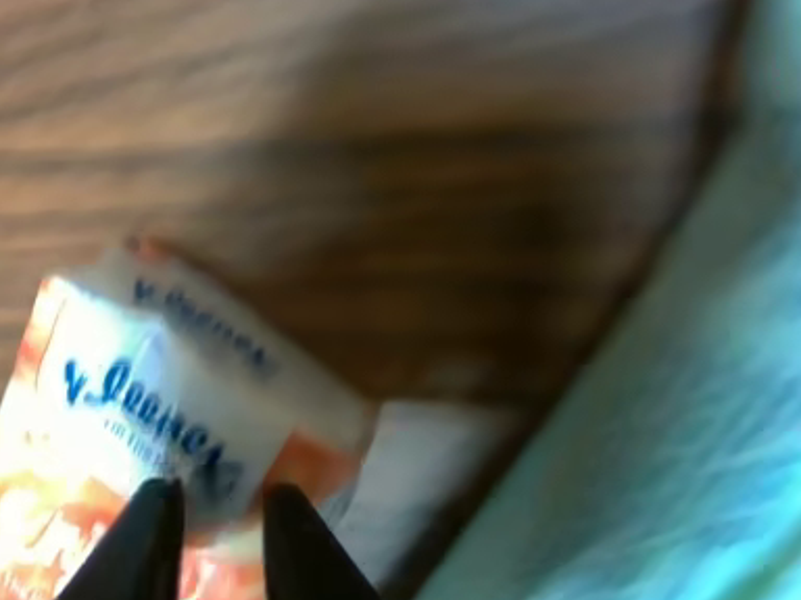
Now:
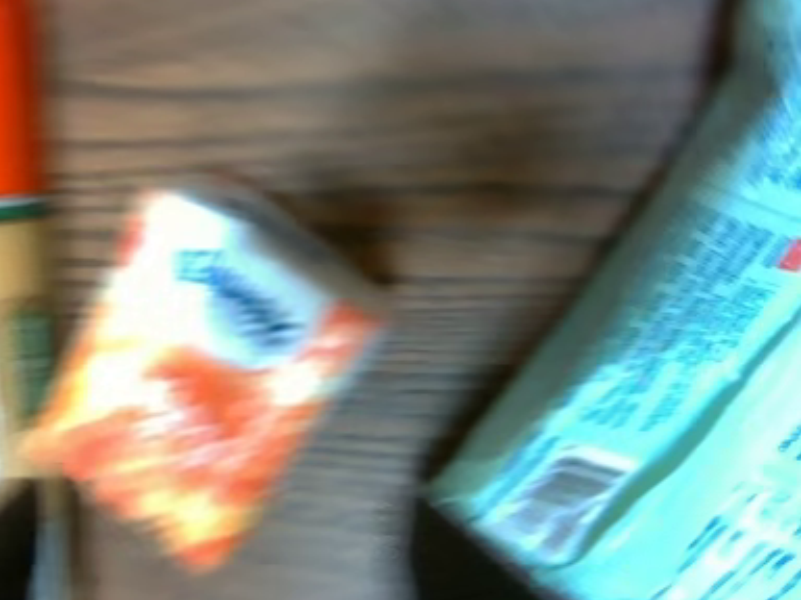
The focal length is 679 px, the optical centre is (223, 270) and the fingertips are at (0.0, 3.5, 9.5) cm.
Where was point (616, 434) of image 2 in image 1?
out of view
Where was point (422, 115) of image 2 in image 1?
[348, 185]
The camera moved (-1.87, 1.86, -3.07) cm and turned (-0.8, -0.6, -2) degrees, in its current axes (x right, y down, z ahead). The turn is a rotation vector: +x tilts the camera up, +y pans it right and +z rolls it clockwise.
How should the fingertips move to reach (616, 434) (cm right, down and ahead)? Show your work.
Same point in image 1: out of view, so can't triangulate
Depth ≈ 11.7 cm
Right of the camera = (x - centre x) × depth / focal length = (616 - 223) × 11.7 / 679 = 6.8 cm
Down from the camera = (y - centre y) × depth / focal length = (434 - 270) × 11.7 / 679 = 2.8 cm
Offset = (right, down, depth) - fingertips = (6.8, 2.8, 11.7) - (0.0, 3.5, 9.5) = (6.8, -0.7, 2.2) cm
Between the fingers? no
